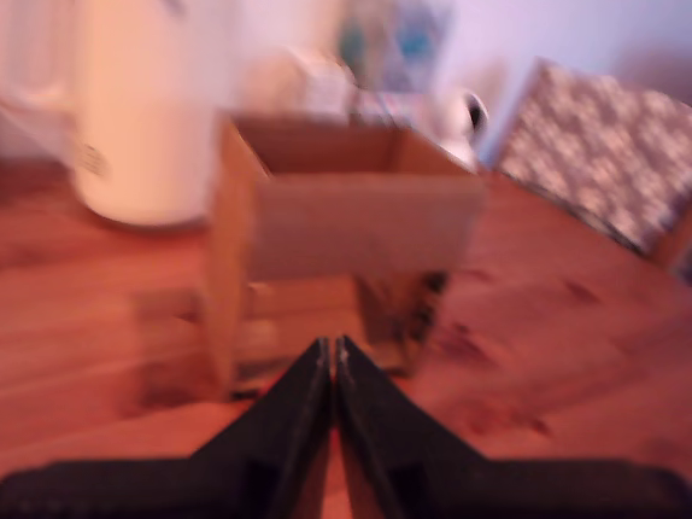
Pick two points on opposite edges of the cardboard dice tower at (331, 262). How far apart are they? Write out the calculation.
Real span ≈ 16.4 cm
Edge pixels: (210, 247), (446, 278)
Apparent span = √((446 - 210)² + (278 - 247)²) = 238 px
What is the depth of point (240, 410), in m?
0.37
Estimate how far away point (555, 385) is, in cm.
44.1
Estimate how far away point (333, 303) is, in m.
0.43
